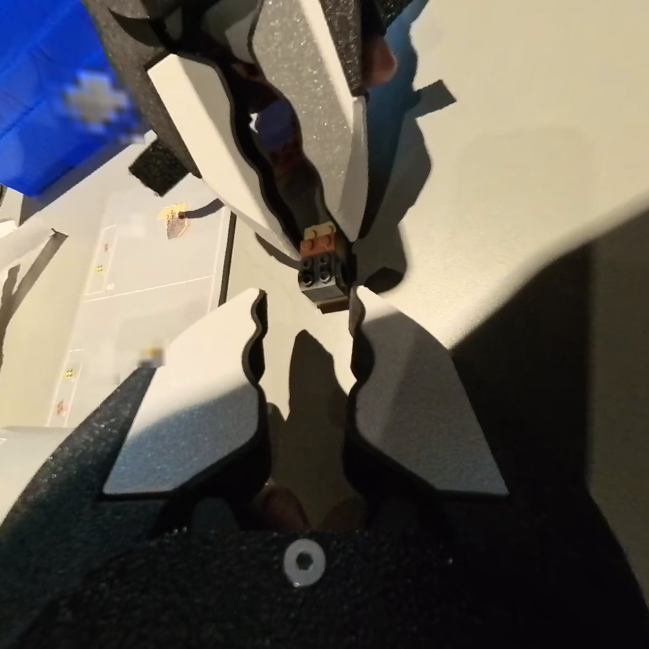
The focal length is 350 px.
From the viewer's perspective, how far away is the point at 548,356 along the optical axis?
0.411 feet

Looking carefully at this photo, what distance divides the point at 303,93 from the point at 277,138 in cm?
9.6

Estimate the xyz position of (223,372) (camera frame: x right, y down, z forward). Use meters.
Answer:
(-0.025, 0.012, 0.086)

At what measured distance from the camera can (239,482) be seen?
0.07 metres

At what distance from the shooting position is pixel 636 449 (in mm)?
109

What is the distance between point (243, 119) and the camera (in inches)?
5.51

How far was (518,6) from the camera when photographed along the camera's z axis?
0.17 m

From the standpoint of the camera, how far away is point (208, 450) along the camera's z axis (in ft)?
0.22

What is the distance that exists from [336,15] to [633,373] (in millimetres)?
147

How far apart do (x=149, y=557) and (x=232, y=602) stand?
0.01 meters

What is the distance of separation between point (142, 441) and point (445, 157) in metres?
0.17

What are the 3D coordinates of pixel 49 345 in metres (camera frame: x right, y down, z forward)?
(-0.201, 0.015, 0.248)

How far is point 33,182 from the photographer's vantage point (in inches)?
12.68

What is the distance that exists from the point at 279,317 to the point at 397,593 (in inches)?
5.41

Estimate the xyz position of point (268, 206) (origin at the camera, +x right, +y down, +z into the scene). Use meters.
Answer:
(-0.025, -0.050, 0.147)

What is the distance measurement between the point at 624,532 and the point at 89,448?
0.14 meters

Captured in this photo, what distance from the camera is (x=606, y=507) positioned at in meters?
0.11

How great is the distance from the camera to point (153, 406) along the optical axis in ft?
0.25
